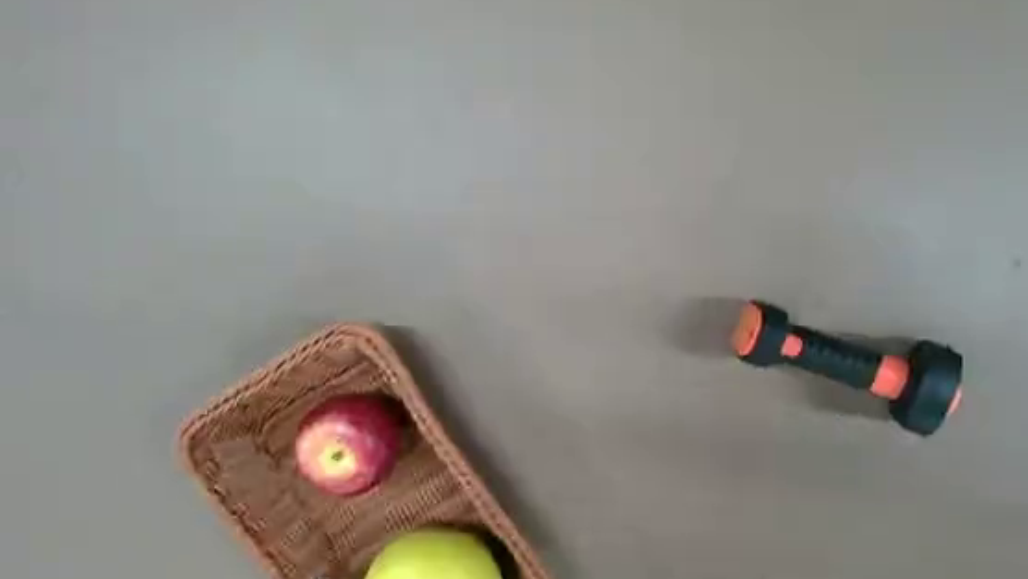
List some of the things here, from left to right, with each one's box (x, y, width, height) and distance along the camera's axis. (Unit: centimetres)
1. red apple: [294, 394, 109, 102]; 54.3 cm
2. black orange flashlight: [732, 302, 231, 135]; 53.5 cm

